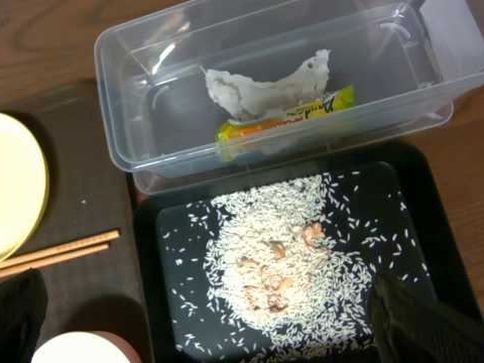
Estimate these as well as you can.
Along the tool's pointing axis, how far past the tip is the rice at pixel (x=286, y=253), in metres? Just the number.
0.190
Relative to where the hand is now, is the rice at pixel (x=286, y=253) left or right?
right
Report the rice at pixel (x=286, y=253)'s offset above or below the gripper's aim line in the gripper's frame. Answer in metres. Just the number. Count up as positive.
-0.127
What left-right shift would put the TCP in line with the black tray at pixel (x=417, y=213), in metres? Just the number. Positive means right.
0.197
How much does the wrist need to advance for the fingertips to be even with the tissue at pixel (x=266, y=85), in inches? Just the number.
10.8
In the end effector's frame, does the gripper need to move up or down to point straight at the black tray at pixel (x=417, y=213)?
down
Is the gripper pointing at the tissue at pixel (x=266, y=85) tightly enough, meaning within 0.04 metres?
No.
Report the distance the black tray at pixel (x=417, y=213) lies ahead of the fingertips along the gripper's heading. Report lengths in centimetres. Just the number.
18.9
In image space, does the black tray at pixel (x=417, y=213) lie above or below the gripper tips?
Above.
